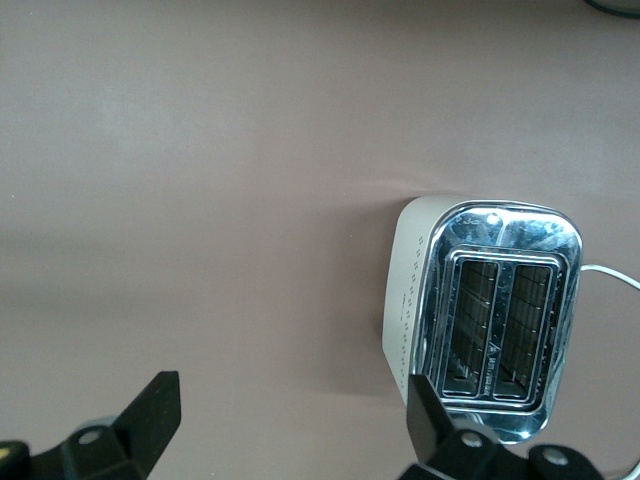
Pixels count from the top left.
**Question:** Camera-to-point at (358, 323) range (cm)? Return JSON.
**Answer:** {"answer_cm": 56.1}

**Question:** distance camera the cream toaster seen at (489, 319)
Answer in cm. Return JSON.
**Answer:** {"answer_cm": 38.1}

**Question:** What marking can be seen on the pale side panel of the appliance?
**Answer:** It has rows of small dark marks running along it.

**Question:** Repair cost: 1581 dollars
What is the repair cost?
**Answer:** 1581 dollars

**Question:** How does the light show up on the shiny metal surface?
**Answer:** It makes bright highlights and reflections on the metal.

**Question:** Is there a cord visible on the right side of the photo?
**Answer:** Yes, there is.

